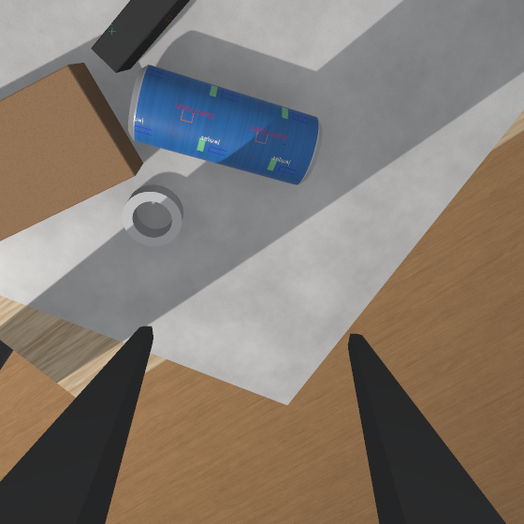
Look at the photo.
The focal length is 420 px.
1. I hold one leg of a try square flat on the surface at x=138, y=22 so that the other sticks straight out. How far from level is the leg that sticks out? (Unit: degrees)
90
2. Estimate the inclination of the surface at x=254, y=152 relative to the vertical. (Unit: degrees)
74
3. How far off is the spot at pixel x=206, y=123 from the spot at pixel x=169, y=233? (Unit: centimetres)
10.7
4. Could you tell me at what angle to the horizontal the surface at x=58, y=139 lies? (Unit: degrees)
0
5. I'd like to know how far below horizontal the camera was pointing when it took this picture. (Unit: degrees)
63
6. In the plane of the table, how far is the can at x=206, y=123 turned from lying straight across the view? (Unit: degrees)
17
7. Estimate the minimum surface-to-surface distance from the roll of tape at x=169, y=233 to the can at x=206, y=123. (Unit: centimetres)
3.8
